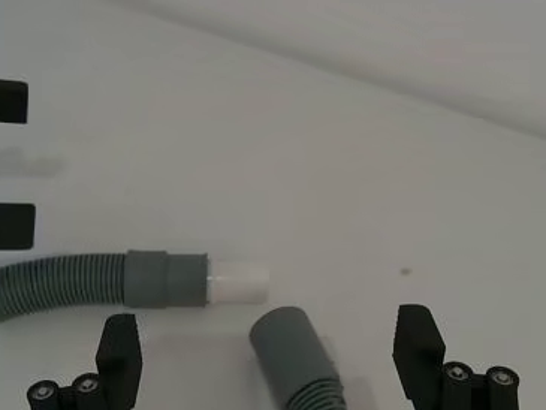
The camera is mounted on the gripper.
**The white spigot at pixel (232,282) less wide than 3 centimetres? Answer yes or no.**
Yes.

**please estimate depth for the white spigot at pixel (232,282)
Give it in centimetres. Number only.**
27.4

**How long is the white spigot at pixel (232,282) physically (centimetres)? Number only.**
2.8

